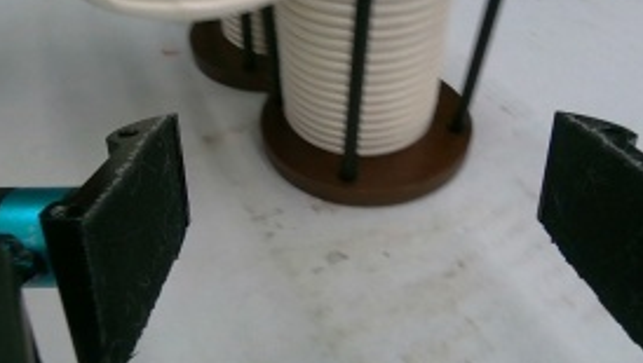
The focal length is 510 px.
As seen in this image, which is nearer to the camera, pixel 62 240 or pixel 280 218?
pixel 62 240

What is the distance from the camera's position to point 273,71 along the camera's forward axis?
0.250m

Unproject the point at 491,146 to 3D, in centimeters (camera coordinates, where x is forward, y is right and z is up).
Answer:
(26.0, 8.7, 1.8)

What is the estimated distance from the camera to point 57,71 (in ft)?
1.022

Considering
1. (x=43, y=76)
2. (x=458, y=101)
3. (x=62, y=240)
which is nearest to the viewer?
(x=62, y=240)

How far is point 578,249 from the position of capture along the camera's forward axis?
0.100 m

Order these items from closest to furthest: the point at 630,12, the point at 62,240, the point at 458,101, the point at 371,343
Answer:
the point at 62,240, the point at 371,343, the point at 458,101, the point at 630,12

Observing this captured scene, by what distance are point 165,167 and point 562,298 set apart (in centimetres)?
16.6

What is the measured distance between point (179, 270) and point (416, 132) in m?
0.124

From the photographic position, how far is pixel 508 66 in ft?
1.024

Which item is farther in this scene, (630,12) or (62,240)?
(630,12)

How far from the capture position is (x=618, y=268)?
0.289ft

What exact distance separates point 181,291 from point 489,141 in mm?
167

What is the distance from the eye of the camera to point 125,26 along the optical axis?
1.146 ft

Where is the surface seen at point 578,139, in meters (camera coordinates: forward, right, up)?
(0.098, 0.050, 0.008)

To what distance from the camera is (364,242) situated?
217mm

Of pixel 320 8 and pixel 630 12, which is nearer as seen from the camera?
pixel 320 8

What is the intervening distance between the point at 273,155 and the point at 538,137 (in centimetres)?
13.9

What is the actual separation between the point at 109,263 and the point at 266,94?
0.224 metres

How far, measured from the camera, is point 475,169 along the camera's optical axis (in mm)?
248

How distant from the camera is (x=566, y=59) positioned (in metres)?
0.318

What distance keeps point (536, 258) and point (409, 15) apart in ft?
0.368

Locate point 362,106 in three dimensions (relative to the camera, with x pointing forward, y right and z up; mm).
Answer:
(200, 16, 30)
